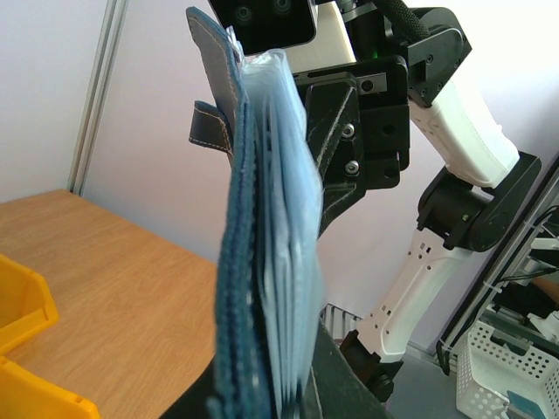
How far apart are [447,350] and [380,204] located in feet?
1.238

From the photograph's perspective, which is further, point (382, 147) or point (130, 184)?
point (130, 184)

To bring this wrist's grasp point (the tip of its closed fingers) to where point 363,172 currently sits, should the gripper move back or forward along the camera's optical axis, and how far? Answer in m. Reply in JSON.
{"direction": "forward", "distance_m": 0.088}

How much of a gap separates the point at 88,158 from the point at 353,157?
872 mm

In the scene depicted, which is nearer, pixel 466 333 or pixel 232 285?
pixel 232 285

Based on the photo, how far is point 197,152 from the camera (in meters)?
0.819

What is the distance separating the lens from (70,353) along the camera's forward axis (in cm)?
46.9

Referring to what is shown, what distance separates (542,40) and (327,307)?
69.9cm

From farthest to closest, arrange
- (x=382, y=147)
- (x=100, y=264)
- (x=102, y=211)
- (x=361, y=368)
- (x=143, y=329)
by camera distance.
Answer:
(x=102, y=211) → (x=100, y=264) → (x=143, y=329) → (x=361, y=368) → (x=382, y=147)

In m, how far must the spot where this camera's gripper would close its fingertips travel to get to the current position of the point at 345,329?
0.748

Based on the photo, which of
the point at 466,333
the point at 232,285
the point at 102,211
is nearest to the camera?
the point at 232,285

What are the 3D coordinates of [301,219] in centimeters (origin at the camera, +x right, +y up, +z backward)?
(0.5, -0.3, -6.8)

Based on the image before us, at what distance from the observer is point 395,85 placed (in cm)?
17.6

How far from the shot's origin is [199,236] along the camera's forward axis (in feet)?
2.840

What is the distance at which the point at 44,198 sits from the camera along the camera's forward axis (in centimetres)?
79.3

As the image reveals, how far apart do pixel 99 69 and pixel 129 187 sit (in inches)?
11.24

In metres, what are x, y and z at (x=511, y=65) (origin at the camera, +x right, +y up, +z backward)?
(0.444, 0.269, -0.641)

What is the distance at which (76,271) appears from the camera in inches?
24.38

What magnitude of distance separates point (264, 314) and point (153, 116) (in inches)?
33.17

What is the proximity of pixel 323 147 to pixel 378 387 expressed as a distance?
18.04 inches

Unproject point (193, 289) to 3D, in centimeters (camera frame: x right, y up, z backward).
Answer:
(-17.2, -17.0, -70.5)

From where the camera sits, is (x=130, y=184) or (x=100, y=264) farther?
(x=130, y=184)

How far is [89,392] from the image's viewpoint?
0.432 m

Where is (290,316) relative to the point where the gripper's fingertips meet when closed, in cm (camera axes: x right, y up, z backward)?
(0.2, 1.3, 3.2)

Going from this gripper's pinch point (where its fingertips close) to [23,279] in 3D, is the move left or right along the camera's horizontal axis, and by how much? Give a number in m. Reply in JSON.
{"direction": "left", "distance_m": 0.350}

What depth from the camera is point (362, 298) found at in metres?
0.843

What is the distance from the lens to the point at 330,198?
6.70 inches
